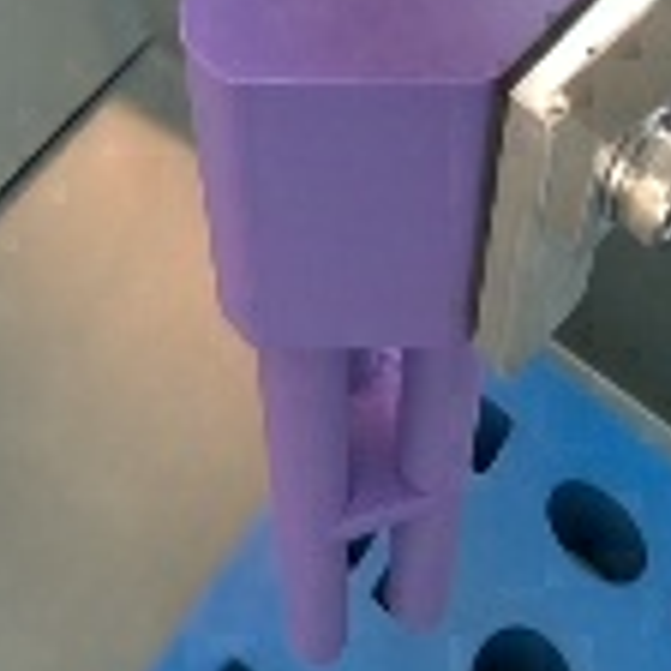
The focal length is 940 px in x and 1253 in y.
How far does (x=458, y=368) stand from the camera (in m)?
0.161

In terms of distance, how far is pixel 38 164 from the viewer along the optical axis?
22.01 inches

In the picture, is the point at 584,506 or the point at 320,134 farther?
the point at 584,506

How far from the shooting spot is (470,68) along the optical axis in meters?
0.105

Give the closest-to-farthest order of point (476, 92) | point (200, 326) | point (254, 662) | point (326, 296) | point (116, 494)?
point (476, 92)
point (326, 296)
point (254, 662)
point (116, 494)
point (200, 326)

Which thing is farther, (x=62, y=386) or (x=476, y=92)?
(x=62, y=386)

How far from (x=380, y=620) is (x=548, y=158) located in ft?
0.985

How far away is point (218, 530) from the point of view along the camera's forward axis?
0.458 meters

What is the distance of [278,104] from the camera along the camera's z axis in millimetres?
107

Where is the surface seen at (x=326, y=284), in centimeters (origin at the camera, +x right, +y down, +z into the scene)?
(-0.1, -0.5, 12.7)

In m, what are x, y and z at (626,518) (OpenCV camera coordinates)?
(0.128, 0.060, 0.410)

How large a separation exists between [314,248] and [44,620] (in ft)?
1.176

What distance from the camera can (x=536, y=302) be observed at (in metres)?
0.122

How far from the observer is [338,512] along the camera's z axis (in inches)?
6.98

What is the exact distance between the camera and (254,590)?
390 millimetres

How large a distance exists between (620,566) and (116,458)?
0.248 metres

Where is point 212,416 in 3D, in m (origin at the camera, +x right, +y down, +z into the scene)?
(-0.064, 0.032, 0.485)

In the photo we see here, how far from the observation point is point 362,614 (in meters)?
0.387

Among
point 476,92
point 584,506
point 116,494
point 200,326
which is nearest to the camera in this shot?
point 476,92

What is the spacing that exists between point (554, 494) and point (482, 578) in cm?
4.8

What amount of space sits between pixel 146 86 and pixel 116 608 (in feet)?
0.855

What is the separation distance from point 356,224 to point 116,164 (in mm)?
465

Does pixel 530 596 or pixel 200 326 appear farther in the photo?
pixel 200 326
